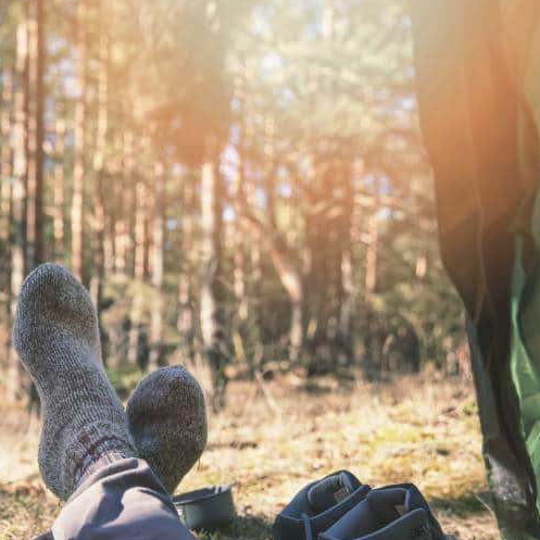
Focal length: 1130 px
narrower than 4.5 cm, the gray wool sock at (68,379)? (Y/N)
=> N
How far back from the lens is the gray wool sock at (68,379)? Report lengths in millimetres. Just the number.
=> 1447
